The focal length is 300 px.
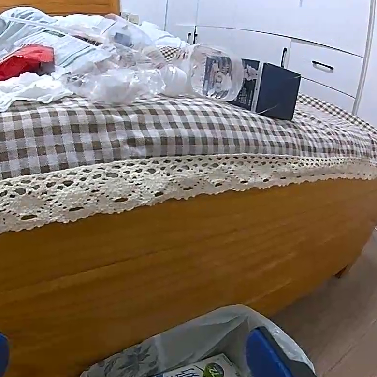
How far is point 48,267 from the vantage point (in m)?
0.191

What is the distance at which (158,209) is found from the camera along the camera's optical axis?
0.741 ft

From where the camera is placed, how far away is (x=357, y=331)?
64.7 cm

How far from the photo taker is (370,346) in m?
0.605

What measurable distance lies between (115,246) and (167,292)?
10.2 cm

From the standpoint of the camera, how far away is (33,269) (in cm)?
18.3

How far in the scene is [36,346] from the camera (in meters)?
0.219

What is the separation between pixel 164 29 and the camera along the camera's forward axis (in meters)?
2.258

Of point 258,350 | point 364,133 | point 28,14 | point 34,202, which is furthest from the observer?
point 28,14

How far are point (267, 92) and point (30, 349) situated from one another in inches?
14.00

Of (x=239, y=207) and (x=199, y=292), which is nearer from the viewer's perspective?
(x=239, y=207)

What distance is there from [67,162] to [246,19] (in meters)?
1.785

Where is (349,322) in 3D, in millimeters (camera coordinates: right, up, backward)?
(461, -327, -668)

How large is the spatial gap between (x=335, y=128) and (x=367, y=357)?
569 millimetres

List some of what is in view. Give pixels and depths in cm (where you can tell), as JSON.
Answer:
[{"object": "clear bottle", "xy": [218, 71]}, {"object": "dark blue box", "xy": [276, 90], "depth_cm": 31.0}]

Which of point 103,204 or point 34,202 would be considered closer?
point 34,202

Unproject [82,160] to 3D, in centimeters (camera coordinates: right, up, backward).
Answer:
(-6.8, 1.9, -18.6)

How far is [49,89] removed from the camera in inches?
8.39
